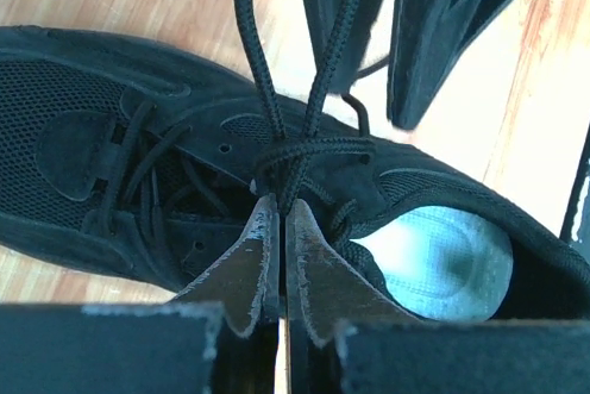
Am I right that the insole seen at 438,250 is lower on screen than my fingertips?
Yes
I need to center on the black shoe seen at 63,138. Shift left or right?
Left
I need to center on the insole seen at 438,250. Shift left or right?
Right
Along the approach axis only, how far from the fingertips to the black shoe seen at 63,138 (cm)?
2.7 centimeters
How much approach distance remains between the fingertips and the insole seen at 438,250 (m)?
0.034 meters
